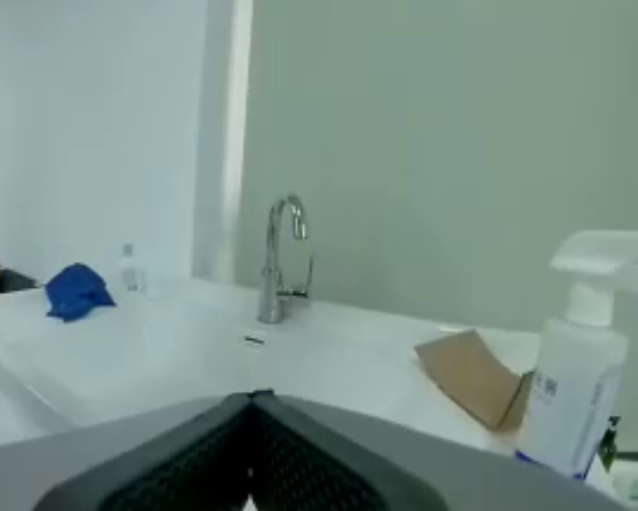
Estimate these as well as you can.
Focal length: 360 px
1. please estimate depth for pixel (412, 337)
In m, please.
0.630 meters
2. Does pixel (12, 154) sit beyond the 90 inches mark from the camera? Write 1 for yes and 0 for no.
0
